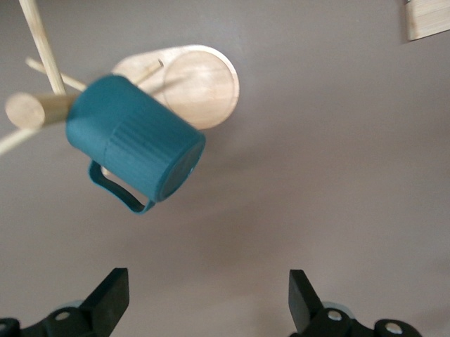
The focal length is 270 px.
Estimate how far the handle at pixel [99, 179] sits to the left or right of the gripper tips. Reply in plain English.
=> Laterally, the handle at pixel [99, 179] lies away from the gripper tips by 118 mm to the left.
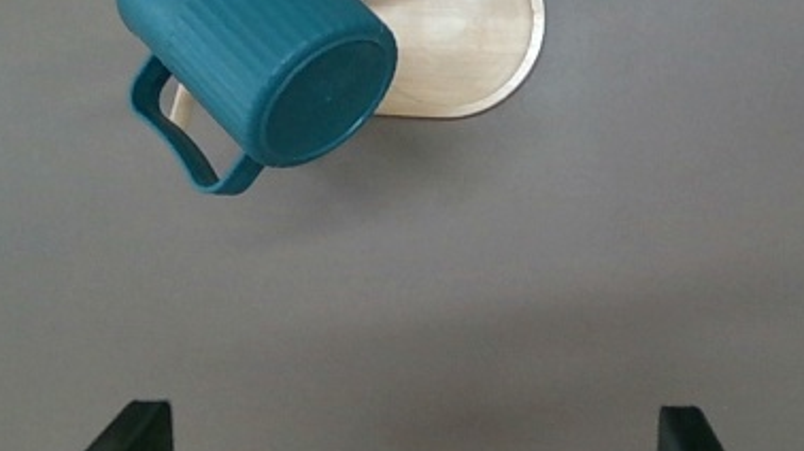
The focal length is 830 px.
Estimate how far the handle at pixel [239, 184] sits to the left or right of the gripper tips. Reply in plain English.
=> Laterally, the handle at pixel [239, 184] lies away from the gripper tips by 90 mm to the left.
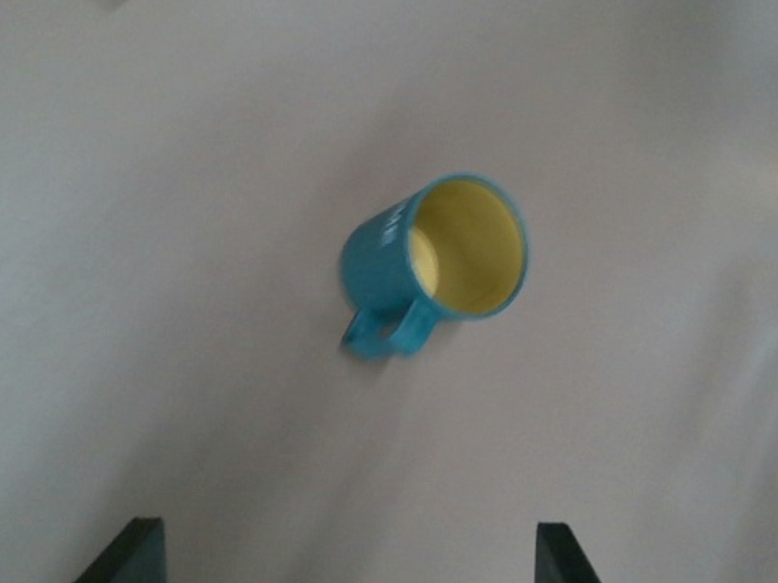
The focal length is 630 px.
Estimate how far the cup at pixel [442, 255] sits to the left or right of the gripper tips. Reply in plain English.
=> Laterally, the cup at pixel [442, 255] lies away from the gripper tips by 43 mm to the right.
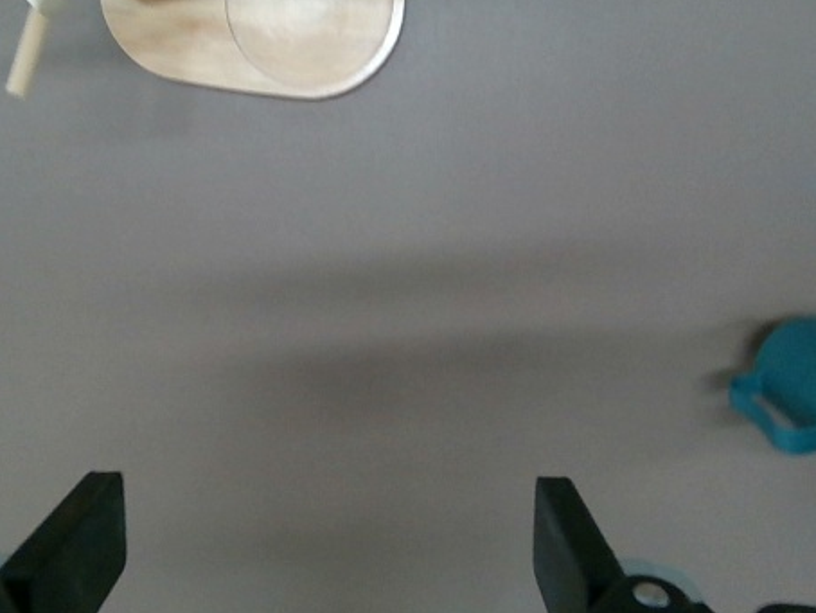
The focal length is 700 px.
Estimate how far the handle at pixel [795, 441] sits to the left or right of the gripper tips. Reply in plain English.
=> Laterally, the handle at pixel [795, 441] lies away from the gripper tips by 272 mm to the right.
